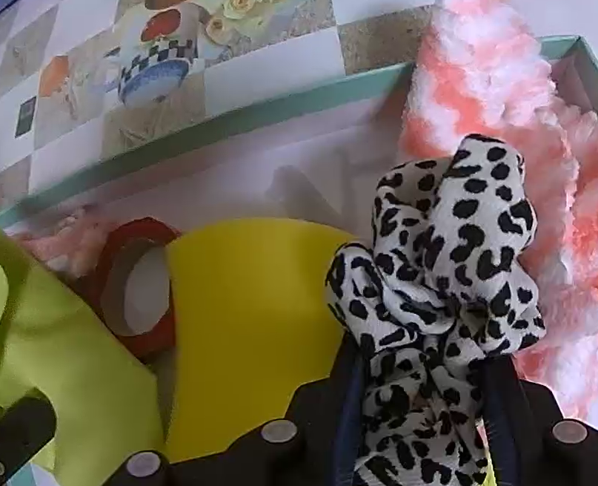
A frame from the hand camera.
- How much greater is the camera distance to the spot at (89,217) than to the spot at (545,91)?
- 2.5in.
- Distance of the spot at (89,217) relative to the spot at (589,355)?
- Around 7.9in, point to point.
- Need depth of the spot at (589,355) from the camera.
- That's 4.1in.
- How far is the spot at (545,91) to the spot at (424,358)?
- I'd say 3.9in.
